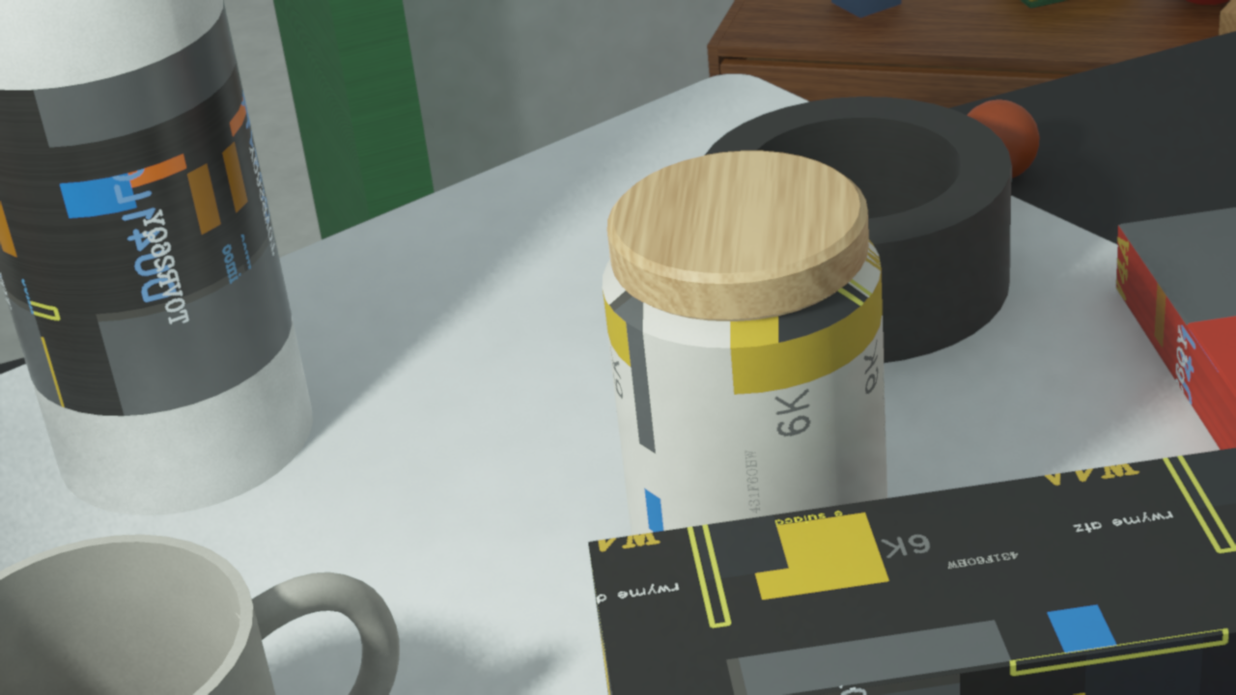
Question: Camera-to-jar at (744, 341) range (centimeters)? Number only.
Answer: 53.5

Question: So how far away from us is pixel (1107, 562) in this picture (centimeters)? Number only.
Answer: 49.2

Question: Depth to pixel (1060, 542), please. [centimeters] Number only.
Answer: 50.0

Question: Identify the one closer to the camera: pixel (494, 331) or pixel (655, 574).
Answer: pixel (655, 574)

Question: In this picture, how far from the camera is pixel (836, 620) (centimeters)? Number only.
Answer: 48.3

Question: What distance is pixel (1057, 616) from the camera at (centimeters)? Number only.
Answer: 47.7

Question: For this image, determine the depth of pixel (806, 341). [centimeters] Number only.
Answer: 53.8

